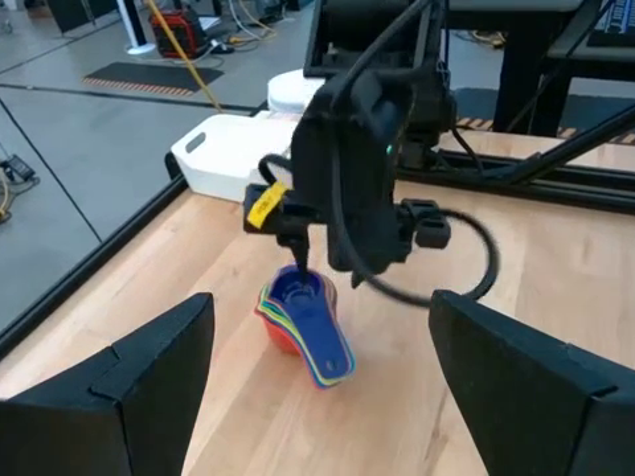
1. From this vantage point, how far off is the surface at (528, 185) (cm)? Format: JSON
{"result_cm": 62.7}
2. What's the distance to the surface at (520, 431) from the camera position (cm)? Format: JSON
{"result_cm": 7.5}
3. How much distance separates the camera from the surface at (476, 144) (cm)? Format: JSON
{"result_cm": 74.2}
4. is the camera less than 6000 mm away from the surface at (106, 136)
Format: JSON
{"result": true}
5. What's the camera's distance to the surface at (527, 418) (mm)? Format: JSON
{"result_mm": 73}
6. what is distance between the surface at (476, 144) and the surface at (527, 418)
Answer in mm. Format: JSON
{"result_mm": 732}
